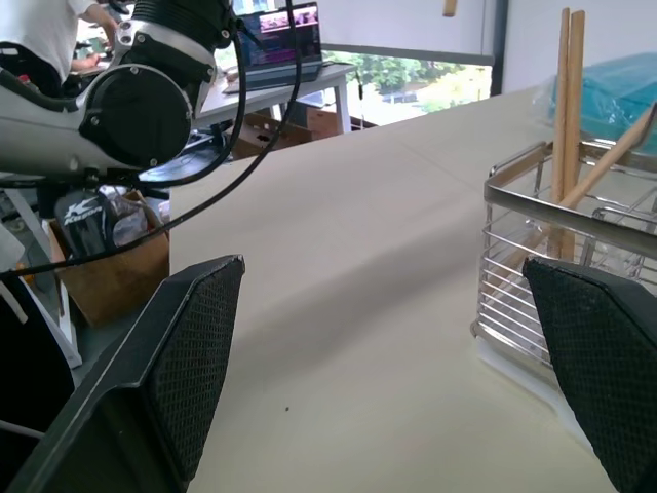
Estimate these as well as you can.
Query: How far back from the surface at (x=198, y=276) is the surface at (x=400, y=311) along the optical axis?
[a] 273 mm
[b] 525 mm
Result: [a]
Query: I need to know which of the surface at (x=188, y=456) and the surface at (x=307, y=335) is farther from the camera.
[a] the surface at (x=188, y=456)
[b] the surface at (x=307, y=335)
Result: [b]
Query: Which is further off, the surface at (x=191, y=302) or the surface at (x=374, y=383)?
[a] the surface at (x=374, y=383)
[b] the surface at (x=191, y=302)
Result: [a]
Query: For the log: distance between the surface at (x=404, y=366) and the surface at (x=307, y=335)?
[a] 338 mm
[b] 85 mm
[c] 675 mm
[d] 169 mm
Result: [b]
Query: So how far away from us is the surface at (x=404, y=366) in this picture?
[a] 953 mm
[b] 443 mm
[c] 302 mm
[d] 650 mm
Result: [c]
Query: The surface at (x=191, y=302) to the surface at (x=198, y=276), how far? I need it in millimeters.
Result: 8 mm
